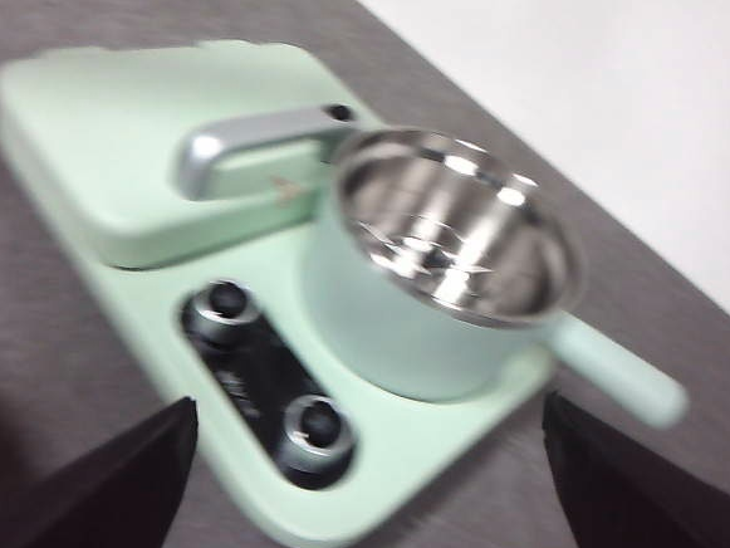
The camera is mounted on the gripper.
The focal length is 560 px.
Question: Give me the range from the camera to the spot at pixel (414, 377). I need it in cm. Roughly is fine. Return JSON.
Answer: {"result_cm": 32}

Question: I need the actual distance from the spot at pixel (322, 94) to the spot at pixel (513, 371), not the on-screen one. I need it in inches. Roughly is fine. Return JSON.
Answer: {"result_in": 10}

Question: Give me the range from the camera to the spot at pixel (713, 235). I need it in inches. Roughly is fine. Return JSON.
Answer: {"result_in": 25}

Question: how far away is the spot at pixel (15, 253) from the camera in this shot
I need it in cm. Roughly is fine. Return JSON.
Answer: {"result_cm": 38}

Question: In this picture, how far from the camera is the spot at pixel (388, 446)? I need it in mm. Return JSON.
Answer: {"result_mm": 312}

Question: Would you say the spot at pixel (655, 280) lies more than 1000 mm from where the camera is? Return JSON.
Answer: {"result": false}

